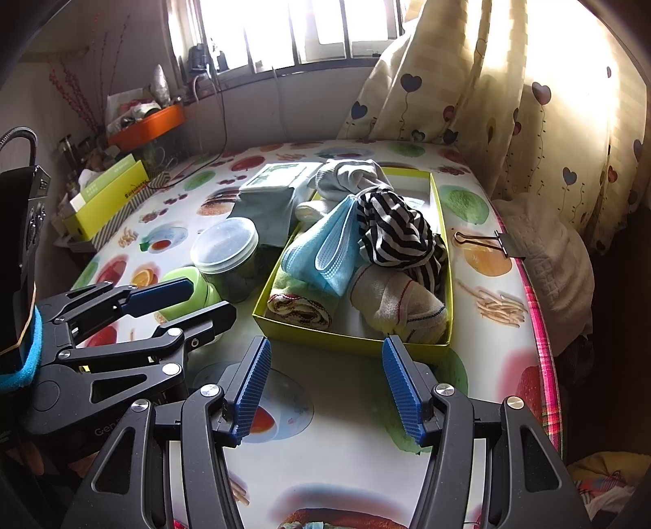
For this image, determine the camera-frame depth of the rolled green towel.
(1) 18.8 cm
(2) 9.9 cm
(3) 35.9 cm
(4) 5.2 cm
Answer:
(1)
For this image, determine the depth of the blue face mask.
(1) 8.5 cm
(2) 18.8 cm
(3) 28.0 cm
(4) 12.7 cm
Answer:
(2)
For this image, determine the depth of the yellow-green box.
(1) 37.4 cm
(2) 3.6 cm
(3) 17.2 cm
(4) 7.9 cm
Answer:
(3)
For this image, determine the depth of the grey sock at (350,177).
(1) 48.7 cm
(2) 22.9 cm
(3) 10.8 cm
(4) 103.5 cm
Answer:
(2)
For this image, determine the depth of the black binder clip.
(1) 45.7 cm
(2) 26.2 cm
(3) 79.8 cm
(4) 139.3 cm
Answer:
(2)
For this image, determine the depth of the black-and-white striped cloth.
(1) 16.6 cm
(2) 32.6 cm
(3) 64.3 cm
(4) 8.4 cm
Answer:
(1)
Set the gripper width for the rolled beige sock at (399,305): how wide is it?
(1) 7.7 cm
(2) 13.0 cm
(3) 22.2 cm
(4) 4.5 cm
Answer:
(4)
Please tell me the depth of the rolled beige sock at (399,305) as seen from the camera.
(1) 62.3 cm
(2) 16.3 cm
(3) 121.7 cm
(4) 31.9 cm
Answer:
(2)
